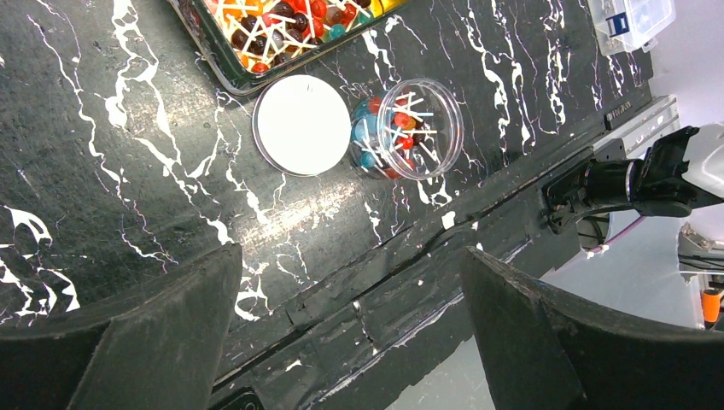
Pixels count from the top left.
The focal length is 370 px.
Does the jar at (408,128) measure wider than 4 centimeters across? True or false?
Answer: True
